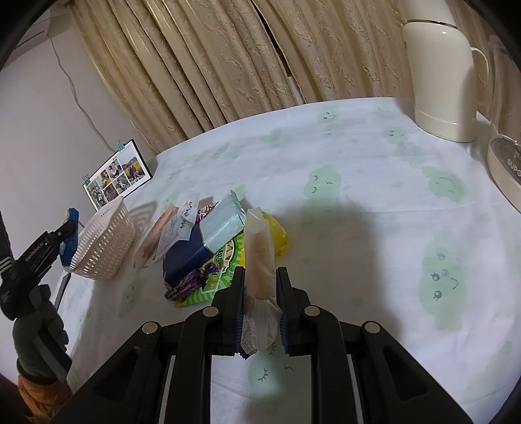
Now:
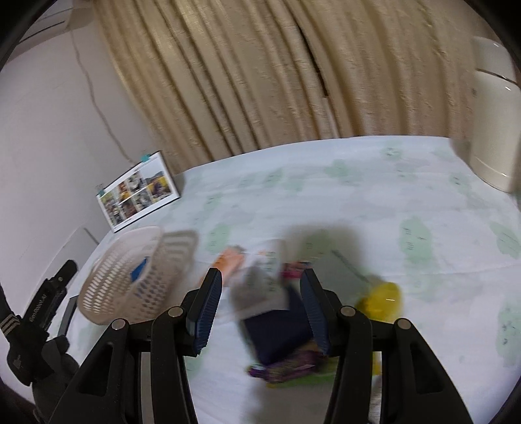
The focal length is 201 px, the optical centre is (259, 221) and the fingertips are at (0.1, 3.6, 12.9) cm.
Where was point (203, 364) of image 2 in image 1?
[141, 295]
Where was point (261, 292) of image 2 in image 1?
[176, 230]
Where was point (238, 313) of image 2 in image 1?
[164, 250]
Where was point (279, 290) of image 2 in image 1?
[186, 226]
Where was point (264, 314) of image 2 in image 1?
[174, 245]
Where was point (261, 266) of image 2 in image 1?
[183, 213]
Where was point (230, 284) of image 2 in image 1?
[163, 230]
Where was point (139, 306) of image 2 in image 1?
[101, 258]
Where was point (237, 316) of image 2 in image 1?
[163, 252]
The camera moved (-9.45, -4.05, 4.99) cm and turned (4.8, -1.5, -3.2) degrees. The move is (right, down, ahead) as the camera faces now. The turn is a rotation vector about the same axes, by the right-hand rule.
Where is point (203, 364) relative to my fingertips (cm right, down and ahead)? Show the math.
Same point in image 1: (141, 295)
Lens distortion: too large to triangulate
Depth ≈ 15.8 cm
Right of the camera ≈ -5.6 cm
Down from the camera ≈ 14.3 cm
Offset = (right, down, depth) − fingertips = (-5.6, 14.3, 15.8) − (0.1, 3.6, 12.9) = (-5.7, 10.7, 2.9) cm
Between the fingers? no
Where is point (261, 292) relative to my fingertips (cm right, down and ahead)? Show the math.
Same point in image 1: (176, 230)
Lens distortion: too large to triangulate
Depth ≈ 17.8 cm
Right of the camera ≈ 0.3 cm
Down from the camera ≈ 6.6 cm
Offset = (right, down, depth) − fingertips = (0.3, 6.6, 17.8) − (0.1, 3.6, 12.9) = (0.2, 3.0, 4.9) cm
Between the fingers? no
